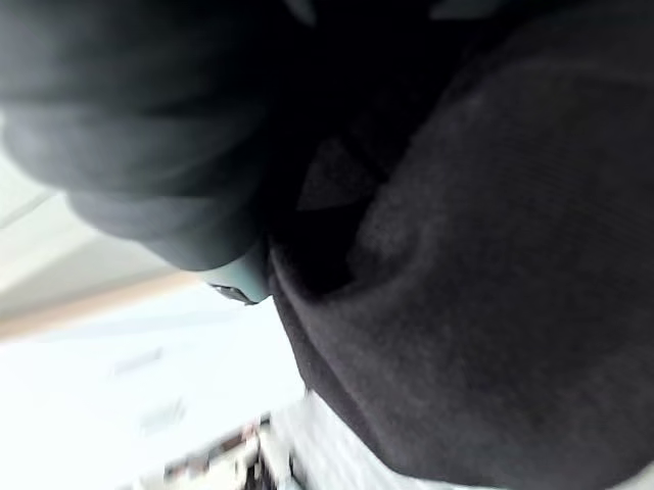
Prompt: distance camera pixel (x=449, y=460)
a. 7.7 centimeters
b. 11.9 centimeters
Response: a

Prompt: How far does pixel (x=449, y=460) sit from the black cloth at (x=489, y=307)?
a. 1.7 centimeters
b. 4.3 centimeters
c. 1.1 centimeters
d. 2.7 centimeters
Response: b

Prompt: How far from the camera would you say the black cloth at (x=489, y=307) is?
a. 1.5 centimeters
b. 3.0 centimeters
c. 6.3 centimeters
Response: c

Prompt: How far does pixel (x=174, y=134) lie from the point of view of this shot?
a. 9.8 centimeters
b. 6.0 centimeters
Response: b

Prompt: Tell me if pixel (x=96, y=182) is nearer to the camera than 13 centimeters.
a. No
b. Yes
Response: b

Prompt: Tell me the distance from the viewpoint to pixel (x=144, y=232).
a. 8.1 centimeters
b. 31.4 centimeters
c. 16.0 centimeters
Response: a

